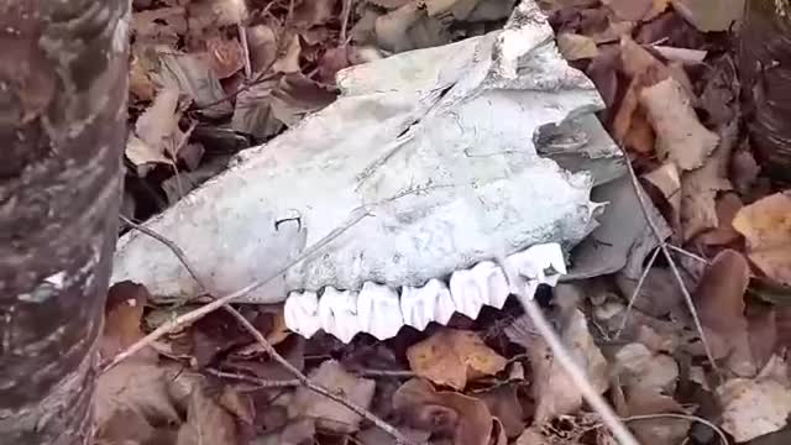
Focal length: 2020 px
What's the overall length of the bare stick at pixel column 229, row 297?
13.5 cm
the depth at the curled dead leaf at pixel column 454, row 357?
92.5 cm
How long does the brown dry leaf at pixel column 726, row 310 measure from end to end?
5.6 cm
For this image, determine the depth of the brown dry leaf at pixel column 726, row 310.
94.3 cm
